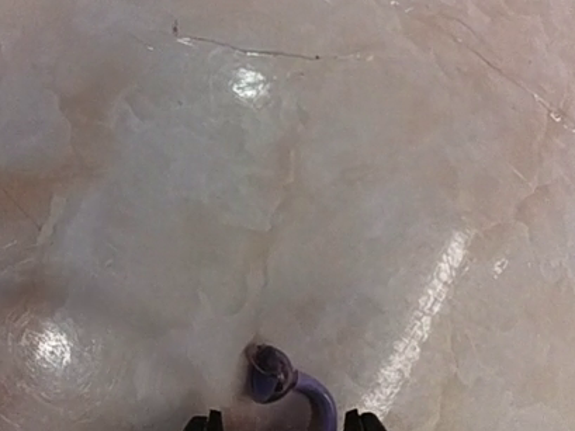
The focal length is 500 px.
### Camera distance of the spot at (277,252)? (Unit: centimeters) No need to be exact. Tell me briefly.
The distance between the lens and the spot at (277,252) is 12 centimeters.

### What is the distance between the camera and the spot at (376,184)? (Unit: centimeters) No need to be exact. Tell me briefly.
The distance between the lens and the spot at (376,184) is 13 centimeters.

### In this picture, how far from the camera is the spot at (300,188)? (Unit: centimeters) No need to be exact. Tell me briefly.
The spot at (300,188) has a depth from the camera of 12 centimeters.

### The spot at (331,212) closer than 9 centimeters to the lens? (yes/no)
no

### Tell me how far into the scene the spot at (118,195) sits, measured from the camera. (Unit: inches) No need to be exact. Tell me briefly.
Measured from the camera, the spot at (118,195) is 4 inches away.

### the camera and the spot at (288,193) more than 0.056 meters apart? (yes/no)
yes

